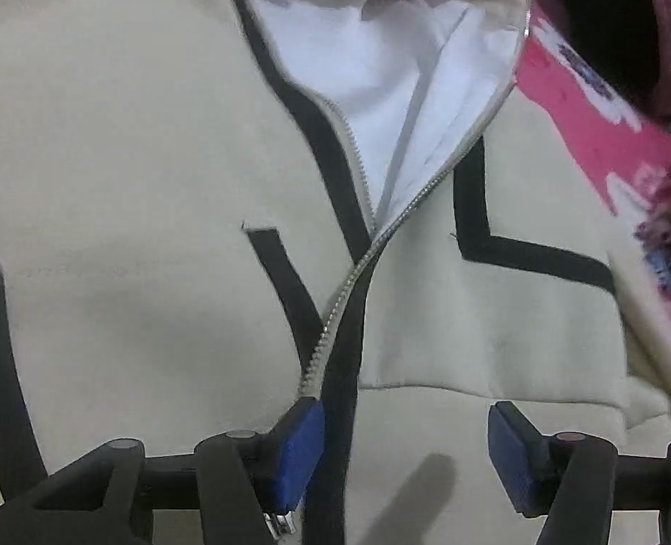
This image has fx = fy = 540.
Euclidean distance the point at (356, 528) to the point at (16, 234) (cm): 13
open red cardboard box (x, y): not in the image
cream zip-up jacket position in the image: (132, 159)
the point at (348, 531) observed depth (cm): 14
